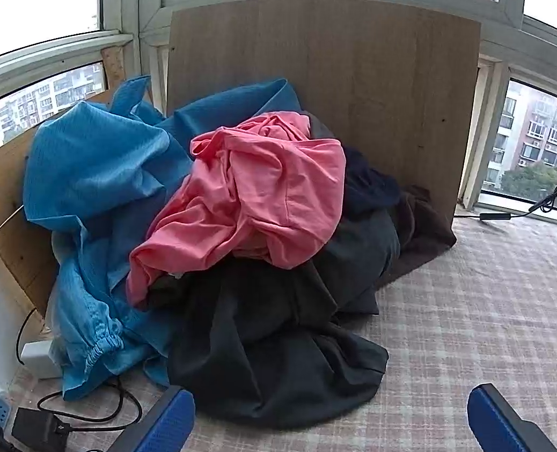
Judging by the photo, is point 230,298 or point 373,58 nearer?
point 230,298

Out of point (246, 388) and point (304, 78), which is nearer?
point (246, 388)

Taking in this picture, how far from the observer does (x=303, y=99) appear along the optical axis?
0.532 m

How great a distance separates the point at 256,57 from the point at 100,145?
0.305 metres

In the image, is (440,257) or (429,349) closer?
(429,349)

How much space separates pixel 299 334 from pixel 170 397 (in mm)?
227

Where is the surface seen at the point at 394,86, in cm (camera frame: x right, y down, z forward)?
(17.9, -24.0, 49.2)

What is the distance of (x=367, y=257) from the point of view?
12.63 inches

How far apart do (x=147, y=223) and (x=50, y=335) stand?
0.216m

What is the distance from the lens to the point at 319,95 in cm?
52.5

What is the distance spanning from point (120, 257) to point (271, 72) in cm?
37.5

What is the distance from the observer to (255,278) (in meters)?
0.309

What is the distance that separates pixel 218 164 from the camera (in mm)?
343

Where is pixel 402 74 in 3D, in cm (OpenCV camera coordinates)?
(19.1, -26.2, 48.1)

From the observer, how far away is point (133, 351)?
1.056ft

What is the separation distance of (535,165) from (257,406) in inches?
30.27

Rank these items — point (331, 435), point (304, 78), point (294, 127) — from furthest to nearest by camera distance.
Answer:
1. point (304, 78)
2. point (294, 127)
3. point (331, 435)

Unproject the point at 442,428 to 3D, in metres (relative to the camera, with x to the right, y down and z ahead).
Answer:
(0.155, 0.193, 0.244)

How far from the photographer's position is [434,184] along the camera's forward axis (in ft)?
1.730

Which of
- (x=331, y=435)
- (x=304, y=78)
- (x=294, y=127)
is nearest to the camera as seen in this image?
(x=331, y=435)

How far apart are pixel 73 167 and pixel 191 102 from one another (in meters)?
0.288

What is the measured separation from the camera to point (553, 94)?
19.09 inches

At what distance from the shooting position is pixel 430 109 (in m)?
0.490
